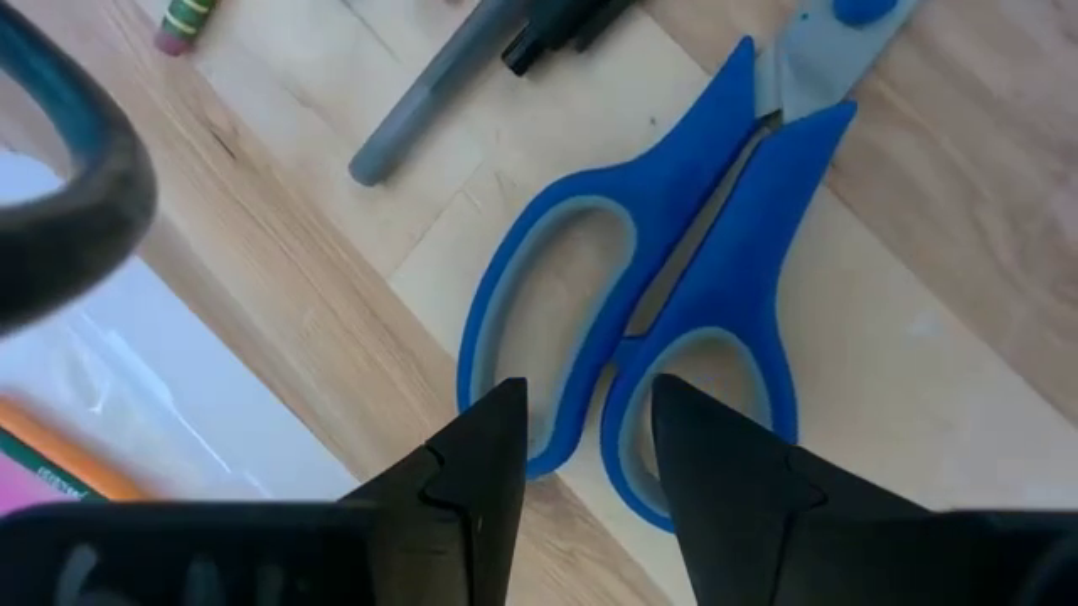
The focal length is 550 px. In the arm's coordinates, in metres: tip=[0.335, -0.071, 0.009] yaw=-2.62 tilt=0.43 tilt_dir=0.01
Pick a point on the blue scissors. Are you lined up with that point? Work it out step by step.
Blue scissors: at (792, 83)
Going straight down, the gripper lands at: (603, 393)
Gap right in the picture ≈ 0.034 m
Gap up in the picture ≈ 0.060 m
Picture right, in the arm's axes = (cos(yaw), sin(yaw)) = (cos(-2.62), sin(-2.62)) = (-0.867, -0.498)
Picture up, in the arm's axes = (-sin(yaw), cos(yaw)) = (0.498, -0.867)
Move = gap right · picture right + gap up · picture up = 0.034 · (-0.867, -0.498) + 0.060 · (0.498, -0.867) = (0.000, -0.069) m
Goal = tip + move = (0.335, -0.071) + (0.000, -0.069) = (0.335, -0.140) m
Length of the move = √(0.000² + (-0.069)²) = 0.069 m
Lined up (within 0.02 m)? 0.069 ≥ 0.02, so no
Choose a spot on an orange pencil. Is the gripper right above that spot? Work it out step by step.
Orange pencil: at (36, 435)
Going straight down, the gripper lands at: (603, 393)
Gap right in the picture ≈ -0.208 m
Gap up in the picture ≈ -0.037 m
Picture right, in the arm's axes = (cos(yaw), sin(yaw)) = (cos(-2.62), sin(-2.62)) = (-0.867, -0.498)
Picture up, in the arm's axes = (-sin(yaw), cos(yaw)) = (0.498, -0.867)
Move = gap right · picture right + gap up · picture up = -0.208 · (-0.867, -0.498) + (-0.037) · (0.498, -0.867) = (0.162, 0.136) m
Goal = tip + move = (0.335, -0.071) + (0.162, 0.136) = (0.497, 0.065) m
Length of the move = √(0.162² + 0.136²) = 0.212 m
Lined up (within 0.02 m)? 0.212 ≥ 0.02, so no
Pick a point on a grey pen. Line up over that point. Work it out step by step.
Grey pen: at (416, 115)
Going straight down, the gripper lands at: (603, 393)
Gap right in the picture ≈ -0.046 m
Gap up in the picture ≈ 0.061 m
Picture right, in the arm's axes = (cos(yaw), sin(yaw)) = (cos(-2.62), sin(-2.62)) = (-0.867, -0.498)
Picture up, in the arm's axes = (-sin(yaw), cos(yaw)) = (0.498, -0.867)
Move = gap right · picture right + gap up · picture up = -0.046 · (-0.867, -0.498) + 0.061 · (0.498, -0.867) = (0.070, -0.030) m
Goal = tip + move = (0.335, -0.071) + (0.070, -0.030) = (0.405, -0.101) m
Length of the move = √(0.070² + (-0.030)²) = 0.076 m
Already lined up (within 0.02 m)? 0.076 ≥ 0.02, so no
